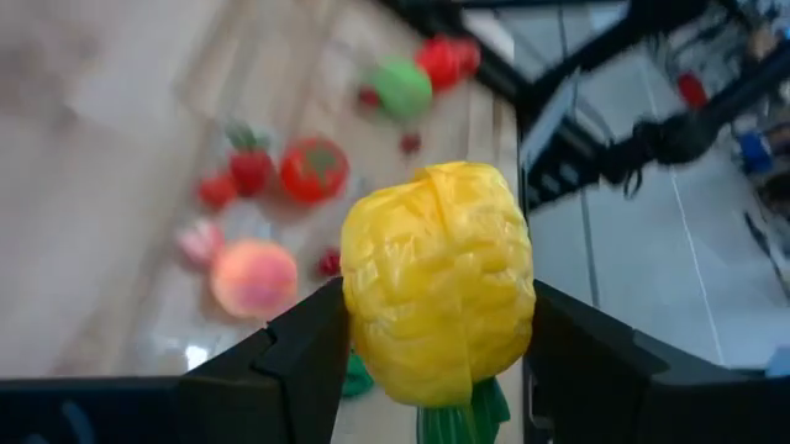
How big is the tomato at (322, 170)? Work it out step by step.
True span ~ 5.2 cm
Opposite edges: (280, 170), (348, 170)
Apparent span = 348 - 280 = 68 px
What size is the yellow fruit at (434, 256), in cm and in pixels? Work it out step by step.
True span ~ 5.3 cm
Opposite edges: (420, 170), (459, 403)
Apparent span = sqrt((459 - 420)**2 + (403 - 170)**2) = 236 px
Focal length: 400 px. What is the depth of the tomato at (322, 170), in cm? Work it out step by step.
Depth = focal length * true span / apparent span = 400 * 5.2 / 68 = 30.6 cm
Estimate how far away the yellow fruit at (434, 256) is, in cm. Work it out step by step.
Depth = focal length * true span / apparent span = 400 * 5.3 / 236 = 9.0 cm
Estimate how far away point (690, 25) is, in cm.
47.3
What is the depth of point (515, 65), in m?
0.619
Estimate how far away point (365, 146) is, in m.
0.407
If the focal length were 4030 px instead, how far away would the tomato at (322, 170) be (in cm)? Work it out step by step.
Depth = focal length * true span / apparent span = 4030 * 5.2 / 68 = 308.2 cm
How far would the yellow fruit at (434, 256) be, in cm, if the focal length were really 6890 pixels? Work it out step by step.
Depth = focal length * true span / apparent span = 6890 * 5.3 / 236 = 154.7 cm
